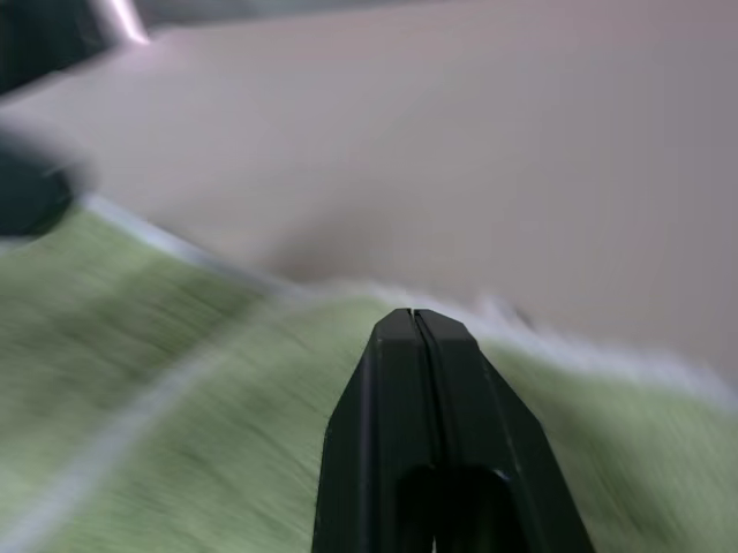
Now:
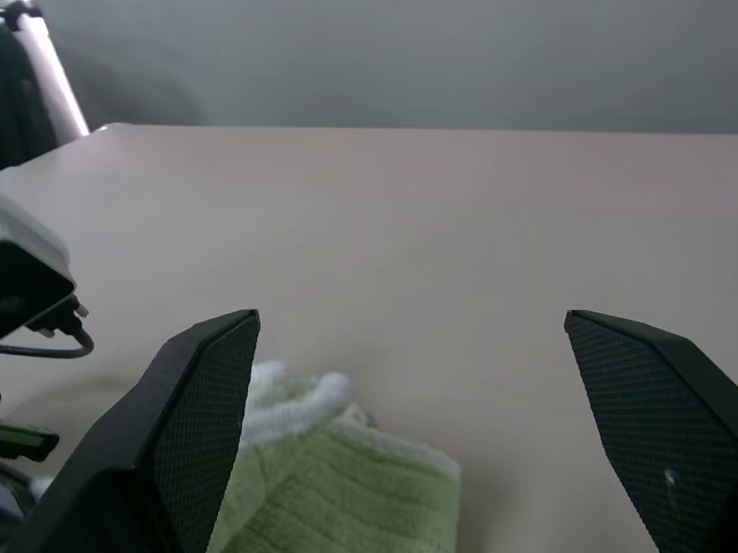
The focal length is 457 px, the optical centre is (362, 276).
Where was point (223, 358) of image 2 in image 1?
on the gripper
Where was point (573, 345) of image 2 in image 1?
on the gripper
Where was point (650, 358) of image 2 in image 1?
on the gripper
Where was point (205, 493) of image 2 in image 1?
on the gripper
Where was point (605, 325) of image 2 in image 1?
on the gripper
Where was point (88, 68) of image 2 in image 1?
out of view
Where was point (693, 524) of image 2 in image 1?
on the gripper
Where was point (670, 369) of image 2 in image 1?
on the gripper
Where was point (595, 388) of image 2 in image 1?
on the gripper
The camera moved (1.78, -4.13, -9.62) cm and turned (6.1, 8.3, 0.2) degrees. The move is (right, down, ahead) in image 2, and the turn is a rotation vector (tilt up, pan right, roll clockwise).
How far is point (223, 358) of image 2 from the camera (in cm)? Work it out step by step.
Match in image 1: it moves with the camera, so can't triangulate
Estimated depth ≈ 8.0 cm
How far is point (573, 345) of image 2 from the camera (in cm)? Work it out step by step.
Match in image 1: it moves with the camera, so can't triangulate
Estimated depth ≈ 10.1 cm
